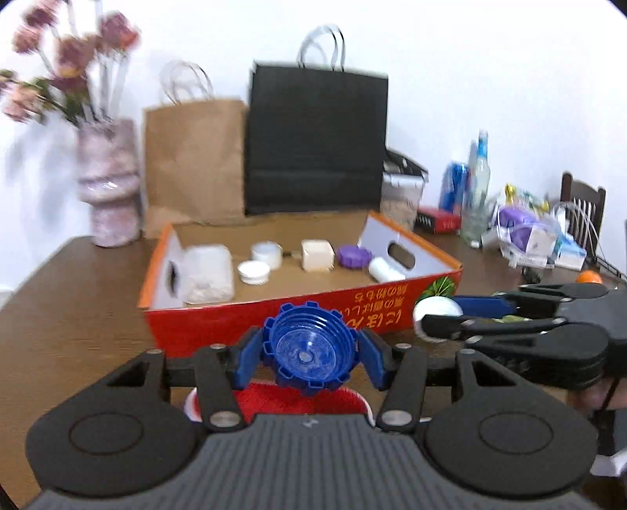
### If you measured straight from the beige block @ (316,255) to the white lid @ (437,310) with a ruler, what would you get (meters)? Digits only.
0.23

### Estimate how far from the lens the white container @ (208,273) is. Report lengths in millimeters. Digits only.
336

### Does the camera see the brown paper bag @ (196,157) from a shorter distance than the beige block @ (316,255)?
no

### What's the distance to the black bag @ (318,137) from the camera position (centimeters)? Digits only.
48

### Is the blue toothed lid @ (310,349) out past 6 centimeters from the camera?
yes

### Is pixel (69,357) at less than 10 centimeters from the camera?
no

